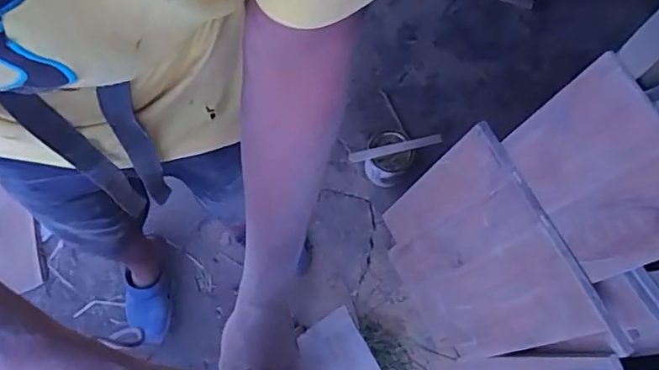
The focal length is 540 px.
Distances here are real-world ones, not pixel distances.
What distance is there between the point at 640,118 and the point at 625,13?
30.12 inches

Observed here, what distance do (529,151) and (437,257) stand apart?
1.013ft

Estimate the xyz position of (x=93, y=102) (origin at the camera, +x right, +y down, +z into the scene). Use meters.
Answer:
(-0.183, -0.064, 0.417)

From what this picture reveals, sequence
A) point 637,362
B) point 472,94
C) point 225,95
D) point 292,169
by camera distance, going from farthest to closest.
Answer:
point 472,94
point 637,362
point 225,95
point 292,169

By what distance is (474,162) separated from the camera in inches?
34.05

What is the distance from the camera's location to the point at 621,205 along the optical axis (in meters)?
0.655

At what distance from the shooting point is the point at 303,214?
471mm

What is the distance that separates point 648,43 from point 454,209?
16.99 inches

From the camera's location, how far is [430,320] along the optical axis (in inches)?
45.27

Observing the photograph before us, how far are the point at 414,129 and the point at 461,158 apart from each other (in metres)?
0.395

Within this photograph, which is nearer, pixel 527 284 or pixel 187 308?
pixel 527 284

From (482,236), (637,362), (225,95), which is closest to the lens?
(225,95)

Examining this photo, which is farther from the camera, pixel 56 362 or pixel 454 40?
pixel 454 40

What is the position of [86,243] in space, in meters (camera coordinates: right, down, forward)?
(-0.354, 0.085, 0.783)

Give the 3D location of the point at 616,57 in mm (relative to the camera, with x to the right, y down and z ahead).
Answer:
(339, -150, 635)

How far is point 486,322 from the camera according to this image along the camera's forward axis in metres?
0.948

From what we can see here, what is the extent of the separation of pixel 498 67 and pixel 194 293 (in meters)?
0.933

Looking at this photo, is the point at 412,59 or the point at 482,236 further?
the point at 412,59

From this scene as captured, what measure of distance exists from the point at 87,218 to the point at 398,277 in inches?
27.63

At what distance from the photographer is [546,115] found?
76.3 cm

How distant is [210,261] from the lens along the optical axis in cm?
128.7

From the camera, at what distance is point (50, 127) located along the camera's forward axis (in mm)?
417

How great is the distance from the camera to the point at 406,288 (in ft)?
3.871
